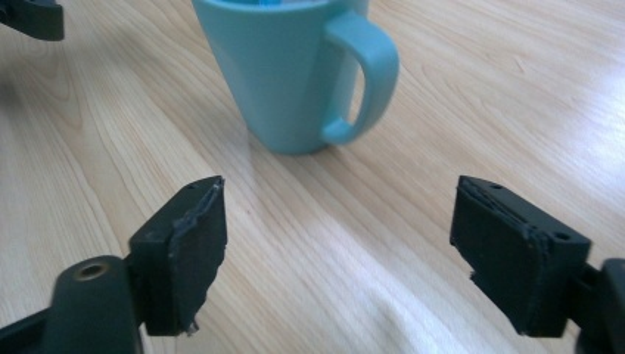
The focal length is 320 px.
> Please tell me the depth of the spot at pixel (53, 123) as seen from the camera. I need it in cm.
24.1
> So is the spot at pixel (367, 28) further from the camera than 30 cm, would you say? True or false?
false
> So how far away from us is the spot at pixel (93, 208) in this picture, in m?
0.196
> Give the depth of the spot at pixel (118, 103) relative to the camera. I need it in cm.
24.9
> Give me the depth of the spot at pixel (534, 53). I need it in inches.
10.1
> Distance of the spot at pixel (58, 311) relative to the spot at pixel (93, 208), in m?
0.170
